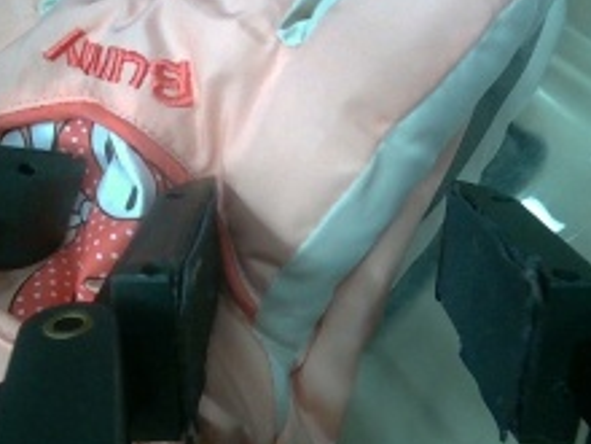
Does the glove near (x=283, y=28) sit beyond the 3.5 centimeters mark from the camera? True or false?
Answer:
true
